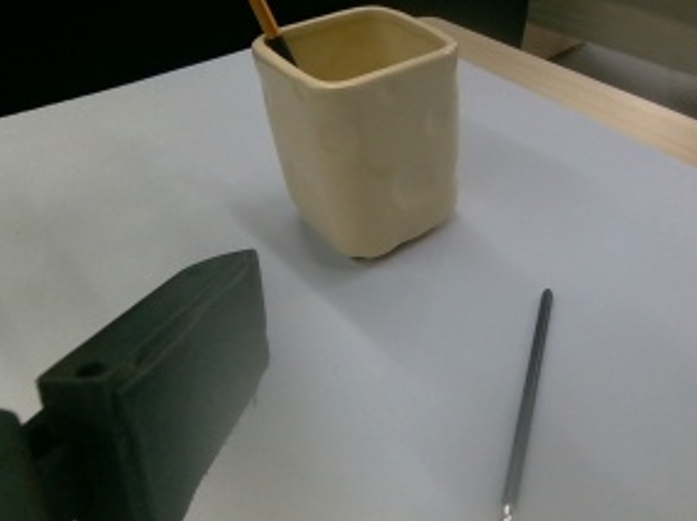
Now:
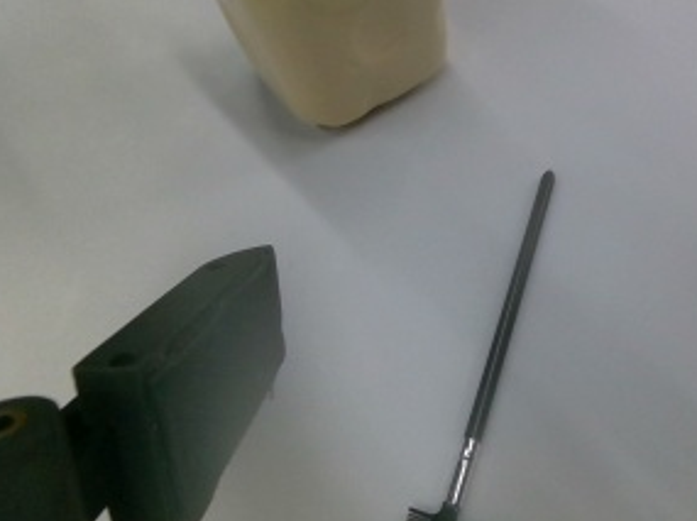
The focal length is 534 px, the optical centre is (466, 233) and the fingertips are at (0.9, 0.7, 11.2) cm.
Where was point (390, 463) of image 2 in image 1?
out of view
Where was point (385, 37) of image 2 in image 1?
[416, 188]
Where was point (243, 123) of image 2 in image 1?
[287, 257]
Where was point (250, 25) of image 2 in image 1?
[316, 177]
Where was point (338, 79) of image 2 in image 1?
[377, 218]
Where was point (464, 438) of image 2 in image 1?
[500, 506]
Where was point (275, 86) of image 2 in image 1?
[319, 226]
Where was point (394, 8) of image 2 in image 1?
[425, 166]
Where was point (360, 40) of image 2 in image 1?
[399, 188]
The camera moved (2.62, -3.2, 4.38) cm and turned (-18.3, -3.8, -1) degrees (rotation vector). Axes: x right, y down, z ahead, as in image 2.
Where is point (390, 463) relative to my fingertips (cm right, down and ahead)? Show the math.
In image 1: out of view, so can't triangulate
Estimated depth: about 17.2 cm
Right of the camera = (x - centre x) * depth / focal length = (390 - 466) * 17.2 / 534 = -2.4 cm
Down from the camera = (y - centre y) * depth / focal length = (463 - 233) * 17.2 / 534 = 7.4 cm
Offset = (right, down, depth) - fingertips = (-2.4, 7.4, 17.2) - (0.9, 0.7, 11.2) = (-3.3, 6.7, 6.0) cm
Would the fingertips close on that exact spot? no
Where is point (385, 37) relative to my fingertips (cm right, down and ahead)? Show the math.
In image 1: (416, 188)
Lens distortion: small
With the camera's turn undone = (416, 188) rotated by (18.3, 3.8, 1) degrees = (452, 5)
Parallax in x = 452 - 385 = 67 px
Pixels from centre = 452 - 466 = -14 px
Depth = (focal length * move right - pixels from centre * move ahead) / parallax = (534 * 2.62 - (-14) * 4.38) / 67 = (1399.08 - (-61.32)) / 67 = 1460.4 / 67 = 21.8 cm
Right of the camera = (x - centre x) * depth / focal length = (385 - 466) * 21.8 / 534 = -3.3 cm
Down from the camera = (y - centre y) * depth / focal length = (37 - 233) * 21.8 / 534 = -8.0 cm
Offset = (right, down, depth) - fingertips = (-3.3, -8.0, 21.8) - (0.9, 0.7, 11.2) = (-4.2, -8.7, 10.6) cm
Would the fingertips close on that exact spot? no
